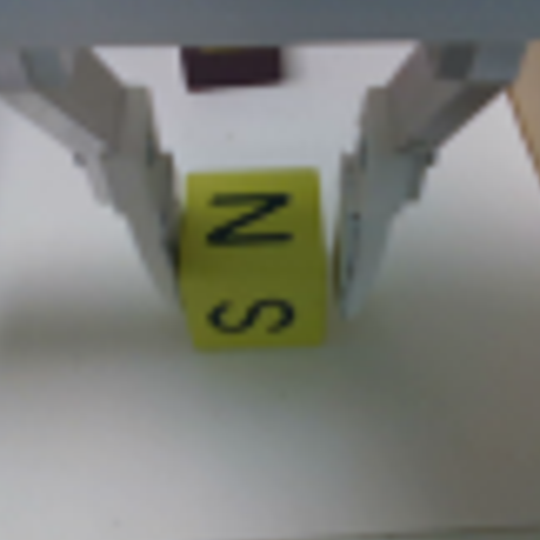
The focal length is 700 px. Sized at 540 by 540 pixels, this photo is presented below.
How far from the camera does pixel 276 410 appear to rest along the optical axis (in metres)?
0.18

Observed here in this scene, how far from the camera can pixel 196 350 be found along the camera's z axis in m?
0.19

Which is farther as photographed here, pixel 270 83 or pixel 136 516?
pixel 270 83

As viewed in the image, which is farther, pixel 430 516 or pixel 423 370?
pixel 423 370

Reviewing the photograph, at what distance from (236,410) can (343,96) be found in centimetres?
12.3

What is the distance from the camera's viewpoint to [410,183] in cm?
15.5

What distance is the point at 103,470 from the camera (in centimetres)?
17.0

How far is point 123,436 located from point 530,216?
0.439 feet

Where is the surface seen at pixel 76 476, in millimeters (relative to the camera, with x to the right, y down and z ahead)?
(-46, 50, 169)

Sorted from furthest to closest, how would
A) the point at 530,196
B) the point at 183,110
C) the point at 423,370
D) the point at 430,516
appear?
the point at 183,110
the point at 530,196
the point at 423,370
the point at 430,516

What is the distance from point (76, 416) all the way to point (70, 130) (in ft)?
0.26

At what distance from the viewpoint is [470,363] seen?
0.603 ft

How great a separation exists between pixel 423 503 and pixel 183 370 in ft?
0.23

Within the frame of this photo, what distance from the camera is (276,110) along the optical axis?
24.3 cm

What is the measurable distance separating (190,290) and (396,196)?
0.171 ft

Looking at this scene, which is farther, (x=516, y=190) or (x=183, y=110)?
(x=183, y=110)

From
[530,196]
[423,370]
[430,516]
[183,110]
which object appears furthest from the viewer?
[183,110]

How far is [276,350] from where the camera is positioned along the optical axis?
188 mm

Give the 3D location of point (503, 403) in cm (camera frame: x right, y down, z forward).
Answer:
(5.9, 3.4, 17.7)

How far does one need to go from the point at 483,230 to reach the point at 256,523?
0.11 meters

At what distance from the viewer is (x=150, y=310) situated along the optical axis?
19.7cm

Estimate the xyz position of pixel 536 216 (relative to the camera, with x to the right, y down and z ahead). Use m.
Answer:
(0.080, -0.016, 0.212)

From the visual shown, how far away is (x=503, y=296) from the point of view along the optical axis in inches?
7.71
